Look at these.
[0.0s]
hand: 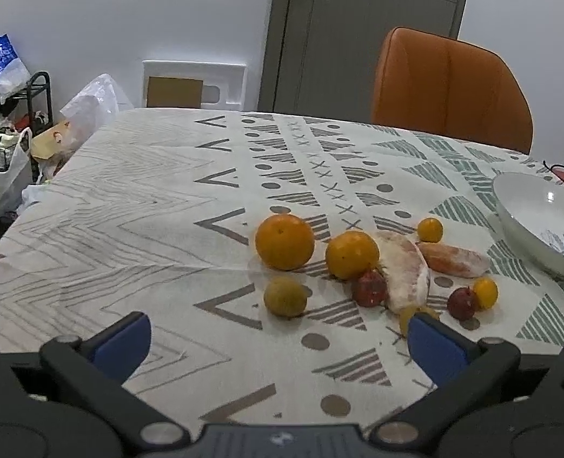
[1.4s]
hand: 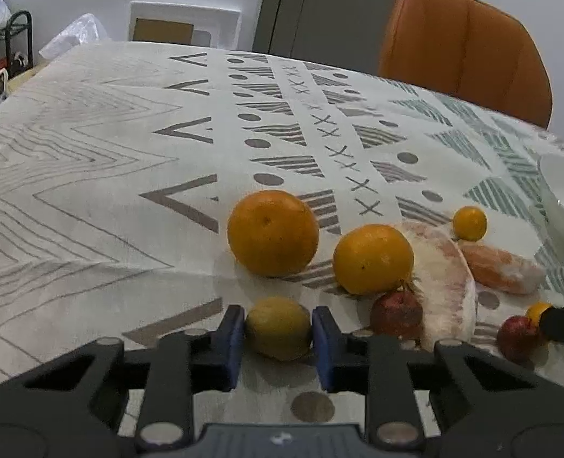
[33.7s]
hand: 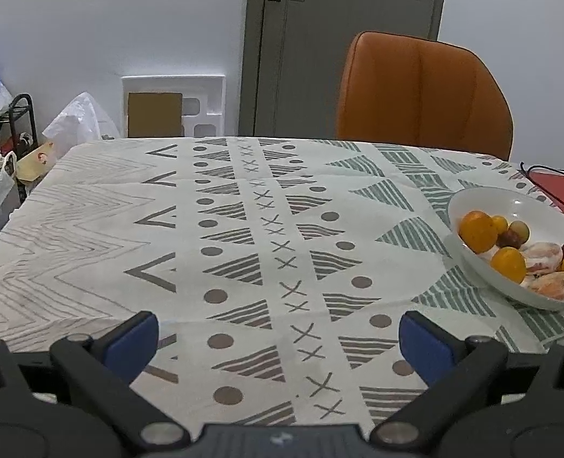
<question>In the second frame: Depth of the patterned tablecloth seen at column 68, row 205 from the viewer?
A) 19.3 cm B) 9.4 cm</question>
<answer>A</answer>
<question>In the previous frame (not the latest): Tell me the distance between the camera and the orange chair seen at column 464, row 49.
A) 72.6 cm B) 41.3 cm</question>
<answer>A</answer>
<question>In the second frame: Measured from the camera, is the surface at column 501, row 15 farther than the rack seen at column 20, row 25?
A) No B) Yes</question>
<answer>A</answer>
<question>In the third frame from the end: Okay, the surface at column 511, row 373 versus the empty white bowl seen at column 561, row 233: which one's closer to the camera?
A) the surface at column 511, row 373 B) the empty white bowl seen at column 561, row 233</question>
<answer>A</answer>
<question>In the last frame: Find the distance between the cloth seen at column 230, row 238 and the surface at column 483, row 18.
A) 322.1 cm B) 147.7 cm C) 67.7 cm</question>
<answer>B</answer>
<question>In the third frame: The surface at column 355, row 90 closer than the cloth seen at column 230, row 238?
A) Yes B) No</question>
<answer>B</answer>
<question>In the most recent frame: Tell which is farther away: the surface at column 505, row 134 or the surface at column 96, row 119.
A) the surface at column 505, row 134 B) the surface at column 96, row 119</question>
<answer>B</answer>
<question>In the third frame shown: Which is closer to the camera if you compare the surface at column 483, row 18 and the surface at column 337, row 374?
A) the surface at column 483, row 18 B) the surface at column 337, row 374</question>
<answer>B</answer>
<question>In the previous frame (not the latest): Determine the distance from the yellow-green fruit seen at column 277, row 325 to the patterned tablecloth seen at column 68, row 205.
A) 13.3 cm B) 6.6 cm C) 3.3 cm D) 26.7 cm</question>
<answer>A</answer>
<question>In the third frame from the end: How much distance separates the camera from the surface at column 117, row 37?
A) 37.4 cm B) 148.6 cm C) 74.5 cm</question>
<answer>B</answer>
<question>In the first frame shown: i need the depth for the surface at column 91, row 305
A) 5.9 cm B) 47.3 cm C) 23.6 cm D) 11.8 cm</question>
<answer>C</answer>
